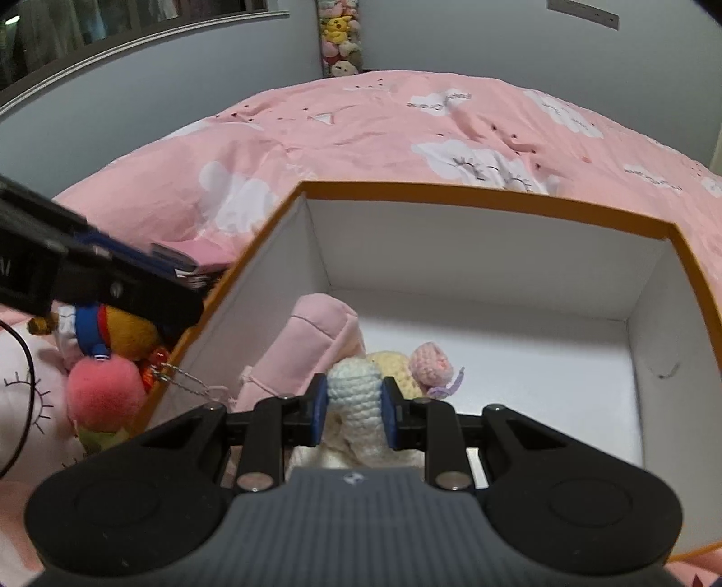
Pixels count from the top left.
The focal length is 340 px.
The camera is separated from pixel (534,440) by 7.2 cm.
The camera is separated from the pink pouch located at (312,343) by 16.7 cm.
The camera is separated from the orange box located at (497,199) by 20.9 cm.
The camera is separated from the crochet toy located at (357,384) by 14.1 cm.
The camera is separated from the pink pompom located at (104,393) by 20.1 cm.
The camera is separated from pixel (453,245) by 24.8 cm.
